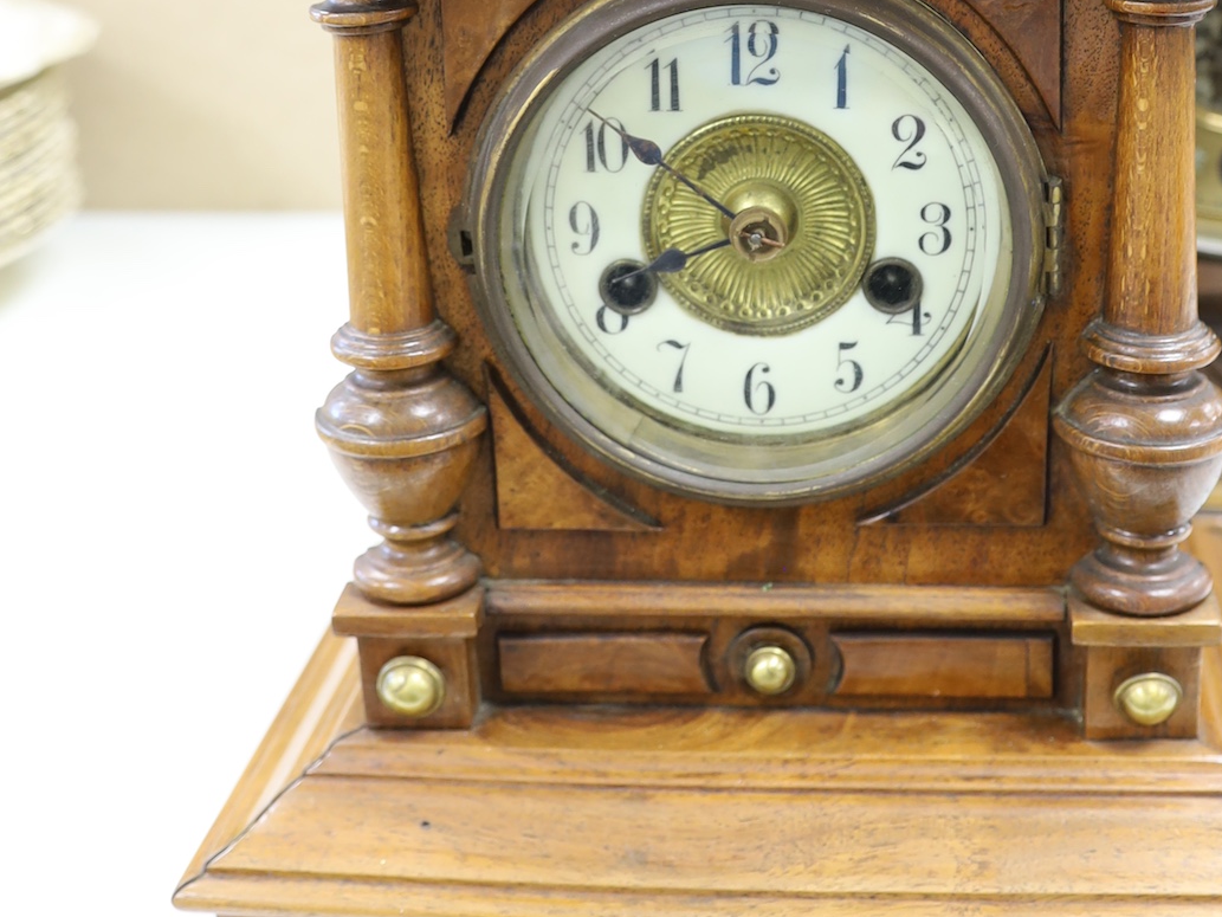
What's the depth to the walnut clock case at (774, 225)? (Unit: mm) It's 623 millimetres away.
